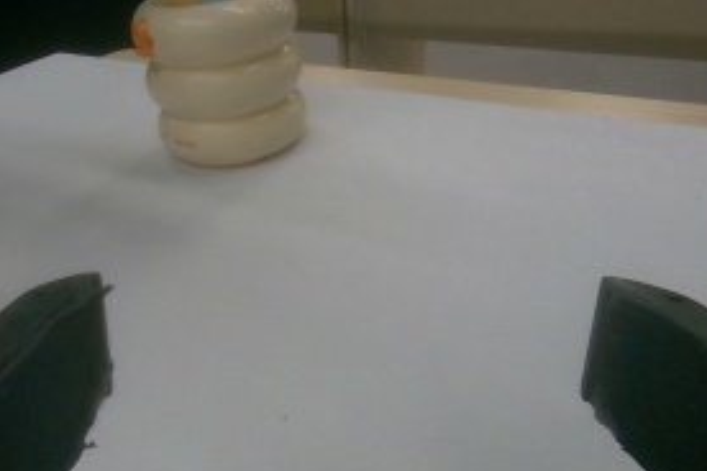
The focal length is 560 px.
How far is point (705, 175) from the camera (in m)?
0.306
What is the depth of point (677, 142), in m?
0.338
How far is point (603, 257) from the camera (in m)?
0.258
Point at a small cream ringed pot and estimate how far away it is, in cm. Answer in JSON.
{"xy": [224, 67], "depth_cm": 32.8}
